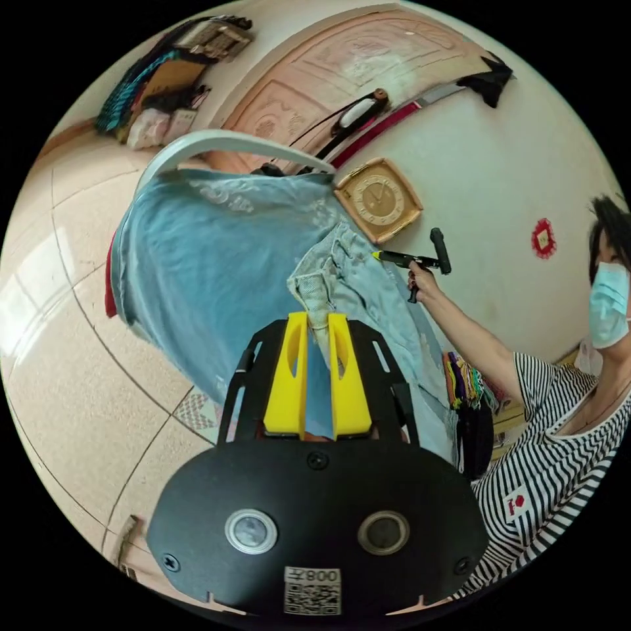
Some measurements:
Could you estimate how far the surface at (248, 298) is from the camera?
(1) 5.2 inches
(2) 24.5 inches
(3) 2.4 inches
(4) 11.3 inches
4
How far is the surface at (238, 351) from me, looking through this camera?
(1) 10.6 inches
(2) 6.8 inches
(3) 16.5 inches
1
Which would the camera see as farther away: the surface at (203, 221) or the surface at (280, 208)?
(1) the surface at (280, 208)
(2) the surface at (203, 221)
1
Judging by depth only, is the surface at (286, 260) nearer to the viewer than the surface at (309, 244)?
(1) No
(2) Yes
2
